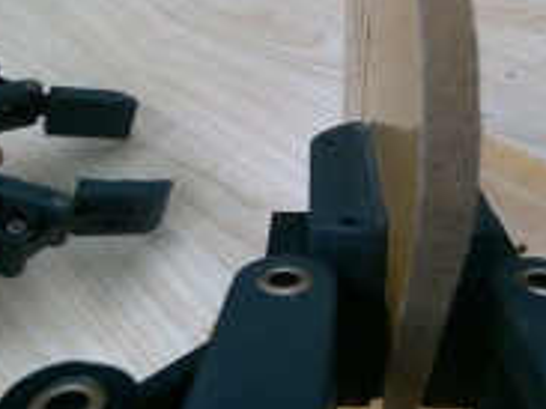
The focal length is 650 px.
distance camera pixel column 25, row 192
[1] 10 inches [2] 14 inches [3] 22 inches [4] 6 inches
[1]
For the log: distance between pixel column 183, row 213 and pixel column 25, row 192?
[1] 3 inches [2] 6 inches
[1]
Could you estimate how far pixel column 356, row 273 is from the camera?
[1] 6 inches [2] 19 inches [3] 11 inches [4] 3 inches
[4]
What's the range from the camera to pixel column 22, row 365?
[1] 1 inch [2] 5 inches [3] 3 inches [4] 11 inches
[4]
Going by depth from the camera, is pixel column 281, row 320 the nearer one relative to pixel column 135, row 58?
[1] No [2] Yes
[2]
From this vantage point, how far off is pixel column 270, row 97?
[1] 22 inches [2] 13 inches
[2]
For this image, determine the depth of pixel column 183, row 213.
[1] 7 inches [2] 11 inches
[2]
